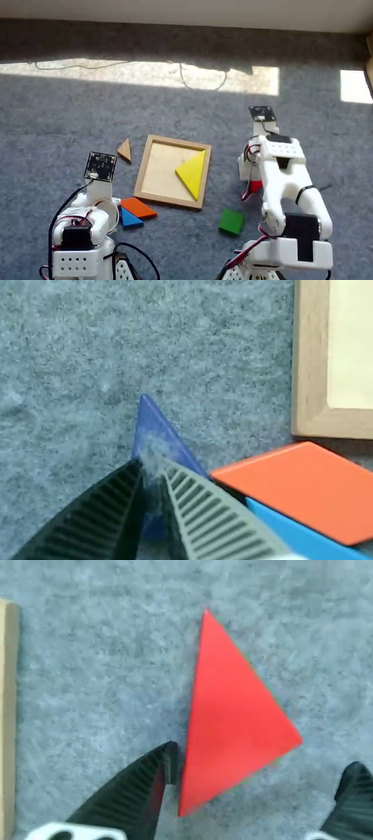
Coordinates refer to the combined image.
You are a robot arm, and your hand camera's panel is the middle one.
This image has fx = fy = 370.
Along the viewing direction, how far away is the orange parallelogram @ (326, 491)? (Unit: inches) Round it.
That's 5 inches.
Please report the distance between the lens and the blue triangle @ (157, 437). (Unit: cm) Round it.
Looks like 12 centimetres.
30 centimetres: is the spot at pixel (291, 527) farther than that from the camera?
no
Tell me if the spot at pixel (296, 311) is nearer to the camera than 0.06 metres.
no
